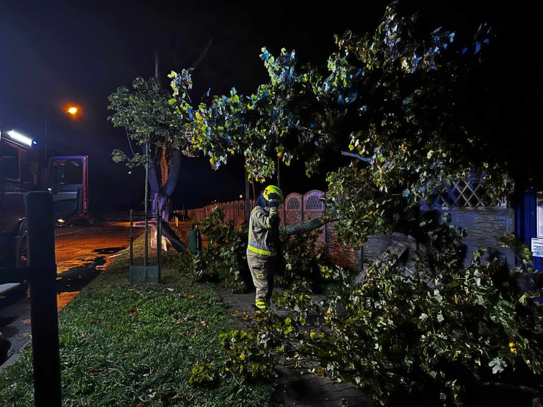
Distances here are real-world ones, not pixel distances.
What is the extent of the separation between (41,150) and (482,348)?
8891mm

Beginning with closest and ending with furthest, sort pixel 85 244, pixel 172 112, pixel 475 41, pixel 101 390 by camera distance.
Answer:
pixel 475 41, pixel 101 390, pixel 172 112, pixel 85 244

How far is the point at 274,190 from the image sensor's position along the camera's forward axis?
5359 mm

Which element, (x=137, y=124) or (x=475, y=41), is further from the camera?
(x=137, y=124)

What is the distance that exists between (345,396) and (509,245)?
1.89 metres

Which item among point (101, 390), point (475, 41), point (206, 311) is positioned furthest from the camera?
point (206, 311)

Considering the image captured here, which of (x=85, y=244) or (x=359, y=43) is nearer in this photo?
(x=359, y=43)

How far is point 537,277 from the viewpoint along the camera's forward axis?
318 cm

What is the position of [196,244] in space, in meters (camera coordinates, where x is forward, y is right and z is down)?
(9.07, -1.87, 1.03)

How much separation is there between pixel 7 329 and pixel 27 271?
16.3 ft

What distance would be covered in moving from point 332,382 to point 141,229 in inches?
1051

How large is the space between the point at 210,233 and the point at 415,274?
5.20 m

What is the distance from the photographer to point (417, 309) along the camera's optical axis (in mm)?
3172

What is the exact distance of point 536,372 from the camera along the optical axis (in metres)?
2.32

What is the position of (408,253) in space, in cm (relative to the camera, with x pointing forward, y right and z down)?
(559, 212, 77)

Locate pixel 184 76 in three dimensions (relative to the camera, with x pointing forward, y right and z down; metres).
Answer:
(3.66, -0.88, -1.29)

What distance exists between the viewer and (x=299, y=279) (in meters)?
7.25

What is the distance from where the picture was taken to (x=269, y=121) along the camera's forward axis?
11.1ft

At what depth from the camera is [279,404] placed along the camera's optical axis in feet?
10.0

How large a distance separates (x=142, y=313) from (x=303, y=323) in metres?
3.14

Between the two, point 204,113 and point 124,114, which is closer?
point 204,113

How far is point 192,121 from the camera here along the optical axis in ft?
12.4

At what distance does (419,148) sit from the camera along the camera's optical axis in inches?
126
